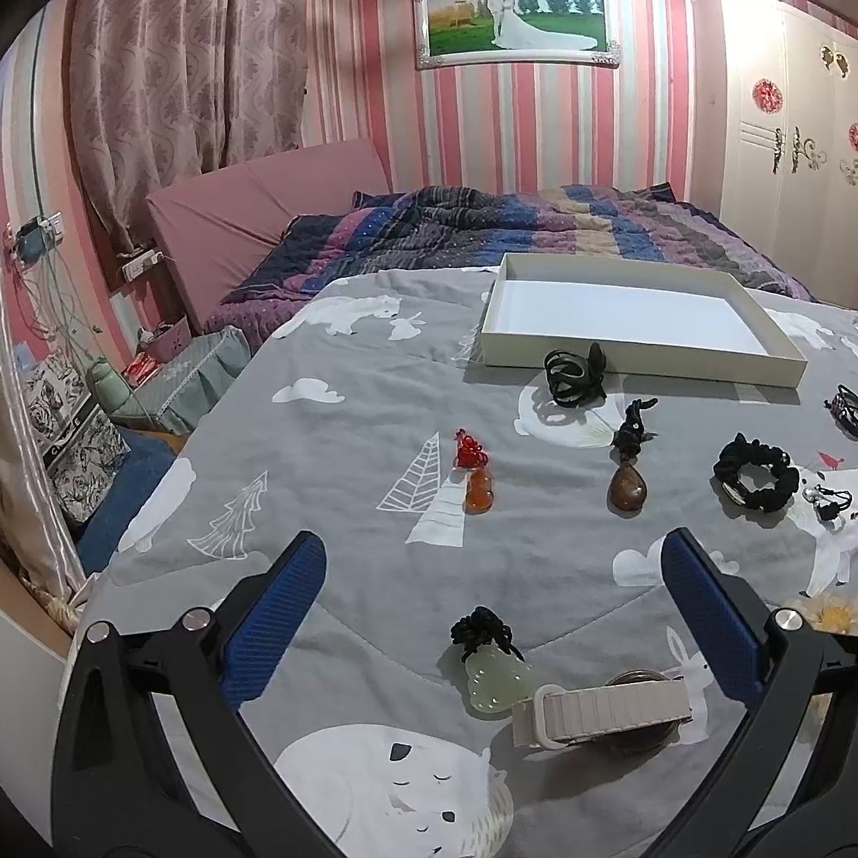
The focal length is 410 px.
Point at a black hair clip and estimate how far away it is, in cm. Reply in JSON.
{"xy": [573, 377], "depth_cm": 31.9}
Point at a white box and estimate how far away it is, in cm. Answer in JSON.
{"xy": [657, 317], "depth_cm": 45.2}
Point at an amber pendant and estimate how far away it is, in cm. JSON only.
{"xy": [628, 493], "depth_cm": 24.9}
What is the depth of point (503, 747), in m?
0.144
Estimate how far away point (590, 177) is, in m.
2.448
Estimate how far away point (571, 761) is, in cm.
13.5
